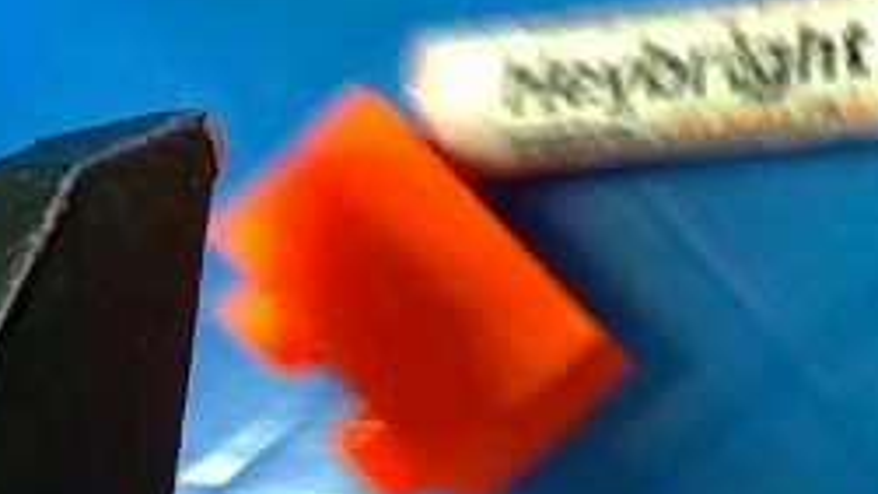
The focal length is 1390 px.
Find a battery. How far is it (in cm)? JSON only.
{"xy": [813, 61], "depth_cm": 11.7}
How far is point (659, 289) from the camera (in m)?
0.124
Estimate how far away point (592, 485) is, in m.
0.119
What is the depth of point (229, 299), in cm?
13.1
